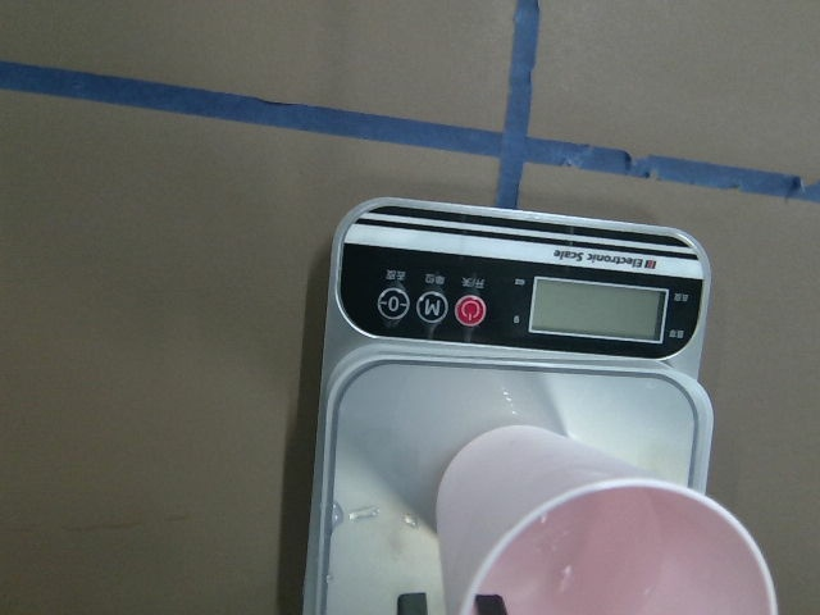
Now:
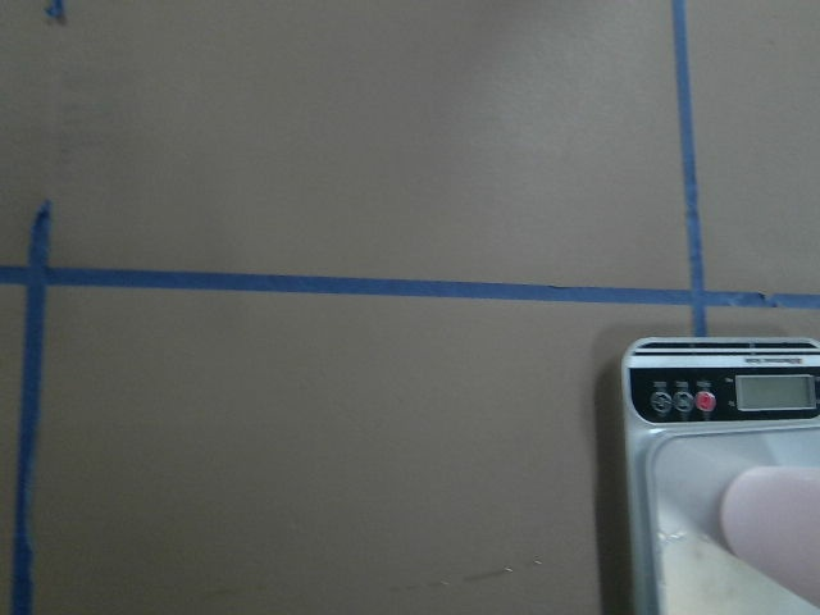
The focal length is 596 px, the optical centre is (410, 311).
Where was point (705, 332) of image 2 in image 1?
[514, 203]
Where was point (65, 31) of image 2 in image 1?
out of view
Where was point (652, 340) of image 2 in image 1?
[394, 202]
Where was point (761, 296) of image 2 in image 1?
[626, 157]
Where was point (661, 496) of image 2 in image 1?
[346, 450]
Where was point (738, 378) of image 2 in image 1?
[537, 281]
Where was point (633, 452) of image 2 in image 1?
[327, 378]
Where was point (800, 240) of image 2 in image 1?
[714, 70]
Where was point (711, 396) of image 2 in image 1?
[482, 304]
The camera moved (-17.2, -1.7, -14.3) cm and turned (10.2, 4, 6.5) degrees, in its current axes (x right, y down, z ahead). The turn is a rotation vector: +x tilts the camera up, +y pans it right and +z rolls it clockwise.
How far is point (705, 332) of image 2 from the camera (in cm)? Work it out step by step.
In image 1: (514, 203)
Lens distortion: small
With the camera's turn undone = (514, 203) rotated by (-10.2, -4, -6.5) degrees = (464, 302)
Parallax in x = 464 - 705 = -241 px
Pixels from centre = 464 - 410 = 54 px
Depth = (focal length × move right - pixels from centre × move ahead) / parallax = (596 × (-17.2) - 54 × (-14.3)) / (-241) = (-10251.2 - (-772.2)) / (-241) = -9479 / (-241) = 39.3 cm
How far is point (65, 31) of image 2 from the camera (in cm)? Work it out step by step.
In image 1: out of view, so can't triangulate
Depth by eye ≈ 34.2 cm
